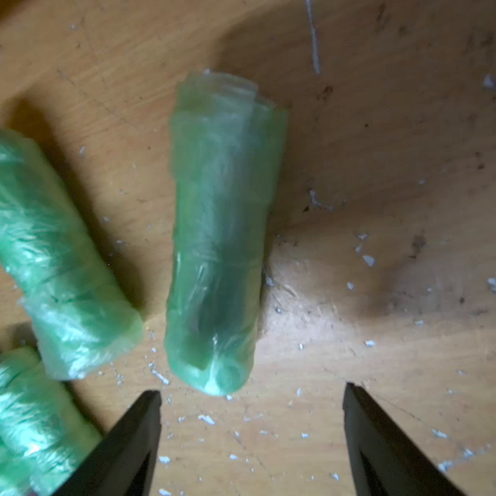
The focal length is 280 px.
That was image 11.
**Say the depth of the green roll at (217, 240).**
9.2 cm

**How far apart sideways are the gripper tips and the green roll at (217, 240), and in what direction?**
1.0 cm left

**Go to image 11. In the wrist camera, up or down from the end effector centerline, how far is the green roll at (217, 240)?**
4.8 cm up

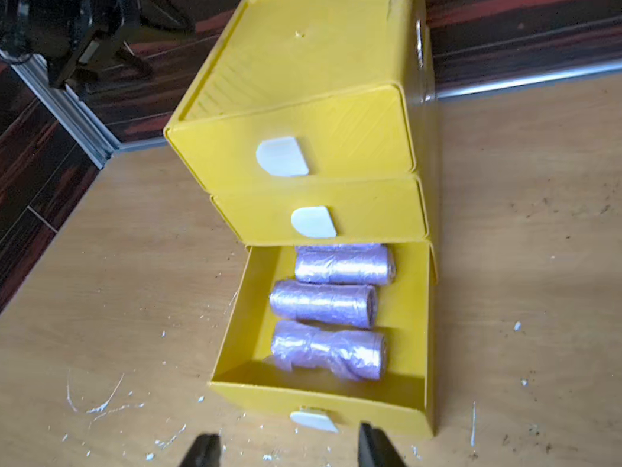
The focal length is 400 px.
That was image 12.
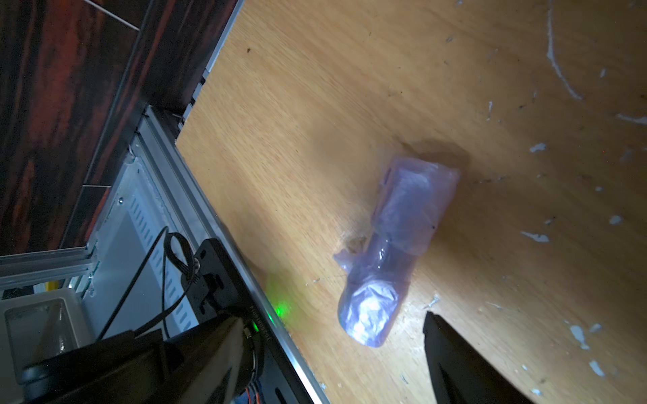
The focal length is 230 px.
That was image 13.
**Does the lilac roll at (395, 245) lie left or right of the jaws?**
right

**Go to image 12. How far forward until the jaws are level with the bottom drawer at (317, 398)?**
15.6 cm

